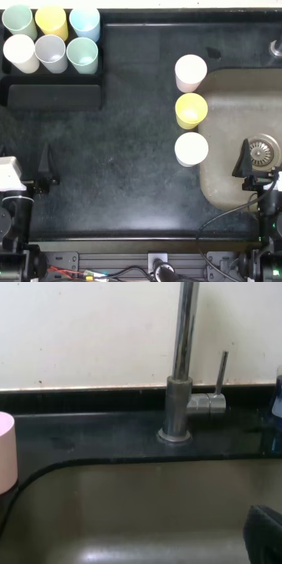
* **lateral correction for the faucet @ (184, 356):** right
